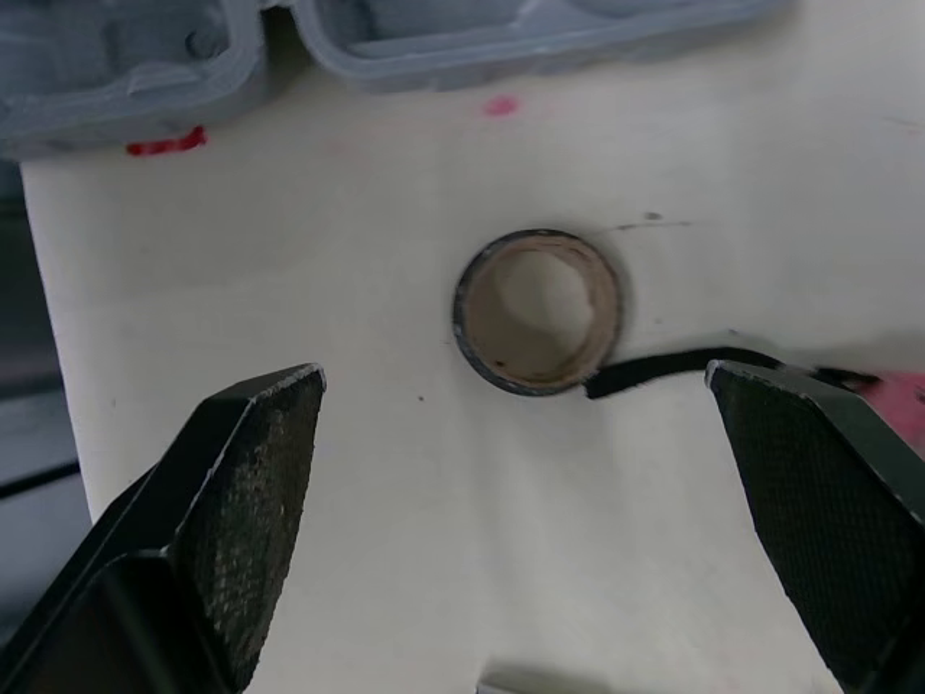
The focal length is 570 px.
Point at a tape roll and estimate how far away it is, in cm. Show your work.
Position in the image: (477, 324)
Opposite edges: (453, 313), (620, 313)
Size in the image = 620 - 453 = 167 px
Actual size ≈ 4.6 cm
Depth = focal length · actual size / size in the image = 570 · 4.6 / 167 = 15.7 cm
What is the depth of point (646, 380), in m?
0.159
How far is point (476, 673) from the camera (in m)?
0.157
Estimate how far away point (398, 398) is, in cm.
15.2
